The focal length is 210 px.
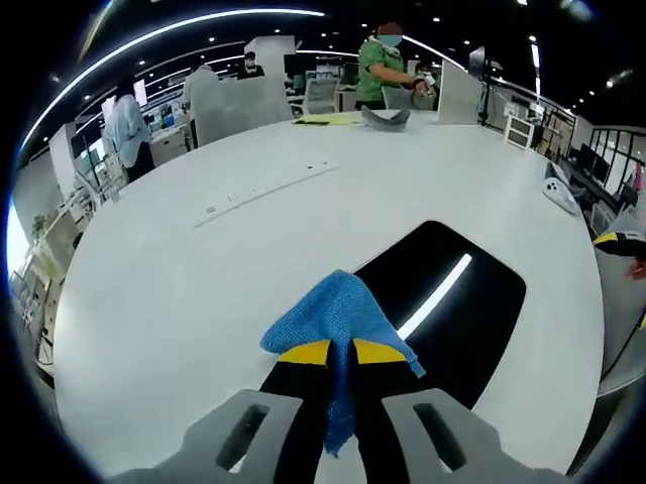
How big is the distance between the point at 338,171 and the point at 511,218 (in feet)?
1.07

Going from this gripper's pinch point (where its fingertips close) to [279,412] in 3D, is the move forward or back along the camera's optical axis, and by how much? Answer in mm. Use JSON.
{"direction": "back", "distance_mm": 72}

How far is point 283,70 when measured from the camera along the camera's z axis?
9.329 feet

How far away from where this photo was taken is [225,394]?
11.9 centimetres

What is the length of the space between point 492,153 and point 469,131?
413mm

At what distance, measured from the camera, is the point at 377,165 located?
39.5 cm

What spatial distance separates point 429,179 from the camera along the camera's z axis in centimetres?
35.6

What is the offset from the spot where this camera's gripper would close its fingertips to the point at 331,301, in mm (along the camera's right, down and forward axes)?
(0, -17, 3)

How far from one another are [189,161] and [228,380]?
68.9 centimetres

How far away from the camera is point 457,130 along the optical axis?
79.9cm

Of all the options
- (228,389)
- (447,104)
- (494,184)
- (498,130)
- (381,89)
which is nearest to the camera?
(228,389)

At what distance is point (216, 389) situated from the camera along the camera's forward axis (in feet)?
0.40

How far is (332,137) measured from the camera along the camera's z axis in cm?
56.0

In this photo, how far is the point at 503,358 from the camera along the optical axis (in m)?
0.13

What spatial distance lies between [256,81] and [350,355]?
110.5 centimetres

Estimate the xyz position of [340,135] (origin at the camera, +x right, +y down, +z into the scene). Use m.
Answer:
(0.013, -0.335, 0.577)

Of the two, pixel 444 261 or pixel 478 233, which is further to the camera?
pixel 478 233

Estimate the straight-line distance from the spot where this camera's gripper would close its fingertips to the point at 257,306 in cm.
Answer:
8.8

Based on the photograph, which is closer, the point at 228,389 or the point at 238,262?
the point at 228,389

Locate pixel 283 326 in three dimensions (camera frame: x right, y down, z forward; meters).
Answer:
(-0.032, 0.047, 0.120)

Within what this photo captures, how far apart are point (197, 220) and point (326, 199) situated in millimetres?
208

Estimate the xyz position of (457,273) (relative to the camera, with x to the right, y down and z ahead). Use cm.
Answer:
(12.5, 2.7, 19.4)

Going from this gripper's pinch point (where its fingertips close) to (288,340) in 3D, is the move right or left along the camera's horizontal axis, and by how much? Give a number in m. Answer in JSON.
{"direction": "left", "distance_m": 0.026}

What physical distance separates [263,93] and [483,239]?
40.93 inches

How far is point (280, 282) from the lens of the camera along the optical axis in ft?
0.65

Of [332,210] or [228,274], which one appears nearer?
[228,274]

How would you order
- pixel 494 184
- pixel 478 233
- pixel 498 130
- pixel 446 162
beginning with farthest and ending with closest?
pixel 498 130
pixel 446 162
pixel 494 184
pixel 478 233
